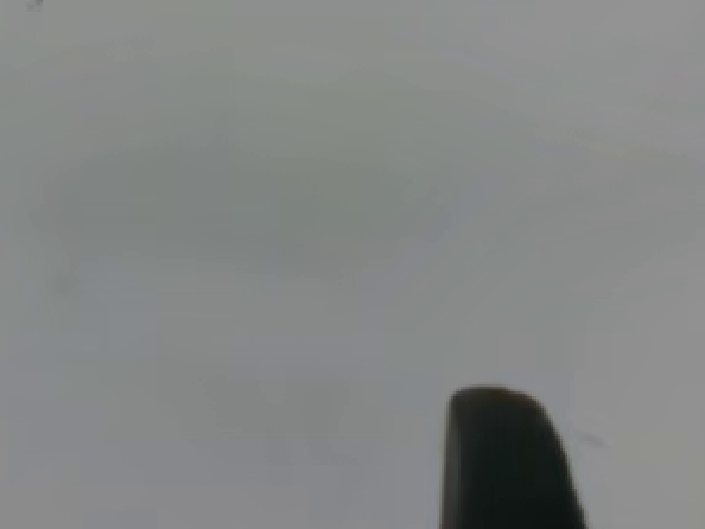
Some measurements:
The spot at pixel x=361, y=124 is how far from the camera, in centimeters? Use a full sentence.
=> Relative to the camera, the spot at pixel x=361, y=124 sits at a depth of 53.1 centimeters.
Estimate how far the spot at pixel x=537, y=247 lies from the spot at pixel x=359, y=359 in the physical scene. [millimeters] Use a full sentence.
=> The actual distance between the spot at pixel x=359, y=359 and the spot at pixel x=537, y=247 is close to 76 millimeters.
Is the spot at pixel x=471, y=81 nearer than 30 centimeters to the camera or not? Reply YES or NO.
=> NO
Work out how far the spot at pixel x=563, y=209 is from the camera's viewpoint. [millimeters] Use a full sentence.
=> The estimated depth of the spot at pixel x=563, y=209 from the camera is 522 millimeters.
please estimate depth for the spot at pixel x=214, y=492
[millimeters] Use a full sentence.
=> Measured from the camera, the spot at pixel x=214, y=492 is 476 millimeters away.
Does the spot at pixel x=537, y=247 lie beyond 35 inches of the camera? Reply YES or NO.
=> NO
